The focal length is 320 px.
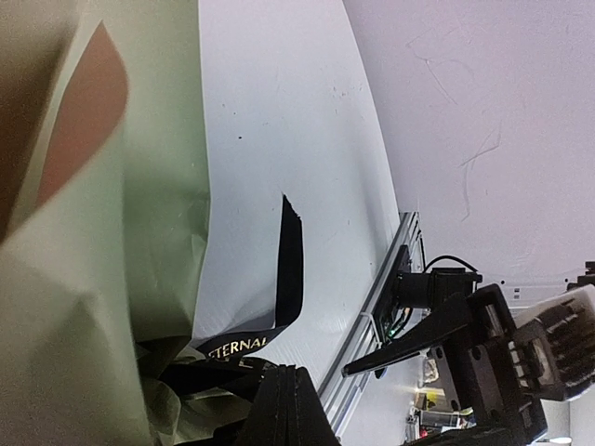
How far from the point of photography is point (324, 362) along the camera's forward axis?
35.0cm

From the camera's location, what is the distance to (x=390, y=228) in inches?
22.26

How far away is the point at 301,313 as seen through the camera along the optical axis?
1.030 ft

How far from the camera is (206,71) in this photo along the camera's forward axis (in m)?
0.221

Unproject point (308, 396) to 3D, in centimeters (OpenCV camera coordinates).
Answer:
(0.5, 4.7, 7.3)

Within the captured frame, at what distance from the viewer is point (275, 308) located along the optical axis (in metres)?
0.279

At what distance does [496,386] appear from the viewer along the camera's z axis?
0.416 ft

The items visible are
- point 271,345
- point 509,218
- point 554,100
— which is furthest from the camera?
point 509,218

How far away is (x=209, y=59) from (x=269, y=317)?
22.3cm

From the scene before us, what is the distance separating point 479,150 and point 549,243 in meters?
0.263

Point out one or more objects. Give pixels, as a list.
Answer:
- paper (121, 231)

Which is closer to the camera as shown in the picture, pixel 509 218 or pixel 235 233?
pixel 235 233

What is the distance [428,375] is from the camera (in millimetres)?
798

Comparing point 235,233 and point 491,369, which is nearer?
point 491,369

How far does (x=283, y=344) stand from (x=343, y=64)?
388 mm

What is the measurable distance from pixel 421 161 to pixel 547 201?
0.902 ft

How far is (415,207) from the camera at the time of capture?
62.6 centimetres

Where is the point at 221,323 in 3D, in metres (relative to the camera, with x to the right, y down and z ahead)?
(-0.051, 0.080, 0.224)
